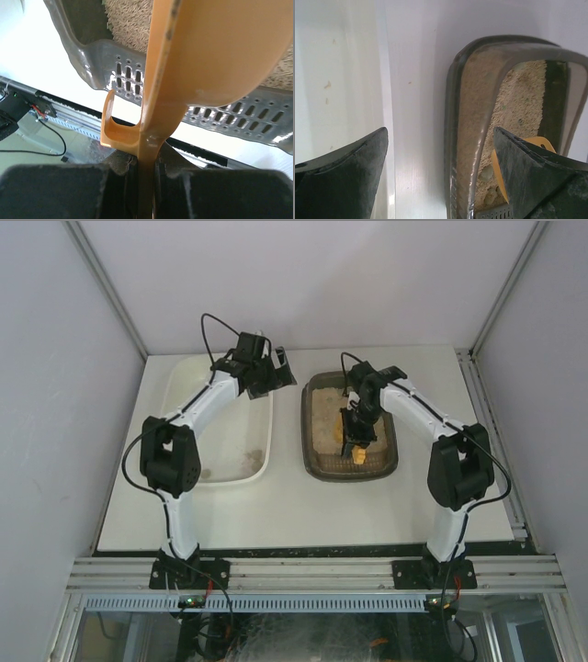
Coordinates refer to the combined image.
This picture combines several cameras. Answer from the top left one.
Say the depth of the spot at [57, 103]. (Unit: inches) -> 17.6
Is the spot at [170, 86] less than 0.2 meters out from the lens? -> Yes.
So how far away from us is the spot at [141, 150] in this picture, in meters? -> 0.089
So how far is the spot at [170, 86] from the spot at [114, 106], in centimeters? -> 29.7
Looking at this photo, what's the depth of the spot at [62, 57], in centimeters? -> 30.0
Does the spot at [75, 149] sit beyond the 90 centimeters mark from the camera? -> No.
